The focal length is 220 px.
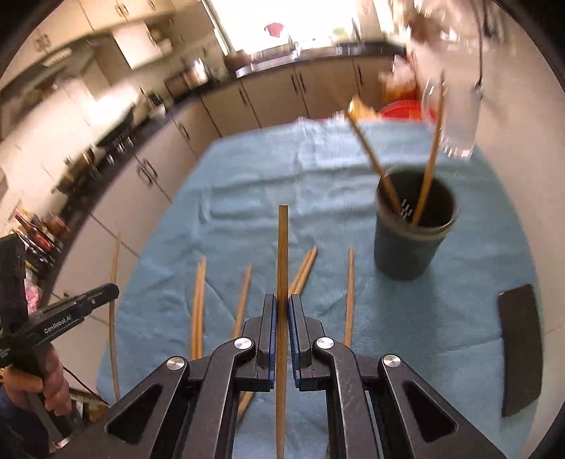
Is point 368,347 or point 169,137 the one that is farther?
point 169,137

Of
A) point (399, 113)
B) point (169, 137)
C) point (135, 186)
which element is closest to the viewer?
point (399, 113)

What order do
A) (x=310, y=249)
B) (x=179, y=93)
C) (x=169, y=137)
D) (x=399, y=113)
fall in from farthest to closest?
(x=179, y=93)
(x=169, y=137)
(x=399, y=113)
(x=310, y=249)

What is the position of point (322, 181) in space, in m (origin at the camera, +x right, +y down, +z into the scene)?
(0.074, -0.104, 0.343)

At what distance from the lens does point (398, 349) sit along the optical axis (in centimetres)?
17.6

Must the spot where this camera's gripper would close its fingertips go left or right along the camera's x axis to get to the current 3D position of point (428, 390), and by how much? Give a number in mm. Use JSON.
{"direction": "right", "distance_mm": 49}

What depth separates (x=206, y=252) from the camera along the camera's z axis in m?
0.329

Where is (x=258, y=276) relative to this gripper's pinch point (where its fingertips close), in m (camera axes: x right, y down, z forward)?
(-0.027, 0.006, 0.148)

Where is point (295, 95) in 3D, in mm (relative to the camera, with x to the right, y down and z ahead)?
(108, -959, 1160)

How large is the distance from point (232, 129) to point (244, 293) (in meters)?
1.564

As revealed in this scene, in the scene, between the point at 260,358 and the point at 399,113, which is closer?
the point at 260,358

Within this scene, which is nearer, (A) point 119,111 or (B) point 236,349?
(B) point 236,349

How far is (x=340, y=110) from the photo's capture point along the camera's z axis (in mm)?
1179

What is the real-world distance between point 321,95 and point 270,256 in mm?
1298

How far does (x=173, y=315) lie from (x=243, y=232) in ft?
0.543

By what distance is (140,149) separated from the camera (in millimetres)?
894

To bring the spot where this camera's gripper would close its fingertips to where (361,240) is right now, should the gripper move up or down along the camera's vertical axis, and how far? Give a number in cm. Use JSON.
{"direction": "up", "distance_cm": 4.1}

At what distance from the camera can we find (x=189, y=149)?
4.088 ft

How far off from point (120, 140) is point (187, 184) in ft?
3.186

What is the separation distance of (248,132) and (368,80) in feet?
3.101

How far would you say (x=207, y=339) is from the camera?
24.4cm

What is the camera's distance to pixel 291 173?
0.380 meters

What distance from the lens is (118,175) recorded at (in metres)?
0.792

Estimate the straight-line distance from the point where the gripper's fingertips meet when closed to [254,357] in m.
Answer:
0.056

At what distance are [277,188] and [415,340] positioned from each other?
12.13 inches

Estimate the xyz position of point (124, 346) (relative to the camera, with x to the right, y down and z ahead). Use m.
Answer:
(-0.260, 0.173, 0.267)

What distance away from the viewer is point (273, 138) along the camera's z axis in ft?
1.590
